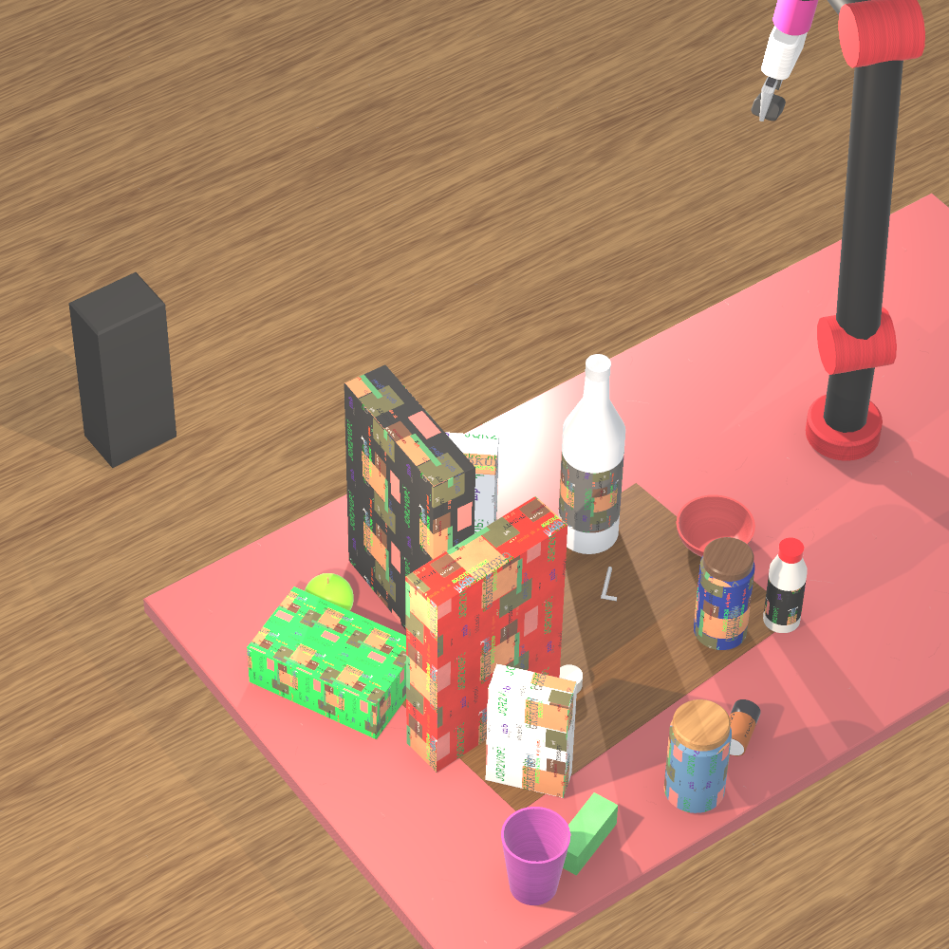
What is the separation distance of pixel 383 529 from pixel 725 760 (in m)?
0.497

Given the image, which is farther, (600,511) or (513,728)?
(600,511)

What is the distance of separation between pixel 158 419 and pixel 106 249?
0.494 metres

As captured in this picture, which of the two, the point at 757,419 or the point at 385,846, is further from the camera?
the point at 757,419

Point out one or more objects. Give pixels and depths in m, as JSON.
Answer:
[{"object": "bowl", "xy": [714, 522], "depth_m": 3.851}, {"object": "bottle", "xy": [592, 464], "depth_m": 3.697}]

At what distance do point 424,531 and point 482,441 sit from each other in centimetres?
21.2

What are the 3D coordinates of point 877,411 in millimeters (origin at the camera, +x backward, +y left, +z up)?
(-3943, -517, 81)

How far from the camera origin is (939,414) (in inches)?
157.06

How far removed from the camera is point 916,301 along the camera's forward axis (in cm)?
412.9

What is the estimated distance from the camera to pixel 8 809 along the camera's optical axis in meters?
4.628

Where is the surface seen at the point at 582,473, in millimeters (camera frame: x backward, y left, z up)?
(-3712, -130, 2)

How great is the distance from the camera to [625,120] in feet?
18.682

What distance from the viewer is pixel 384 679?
3596 millimetres

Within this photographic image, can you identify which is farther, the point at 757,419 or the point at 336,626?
the point at 757,419

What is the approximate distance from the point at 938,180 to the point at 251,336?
1.296 meters

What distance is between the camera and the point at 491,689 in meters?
3.456

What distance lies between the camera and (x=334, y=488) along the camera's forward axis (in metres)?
5.072

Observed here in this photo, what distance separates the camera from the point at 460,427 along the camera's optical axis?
16.955 ft
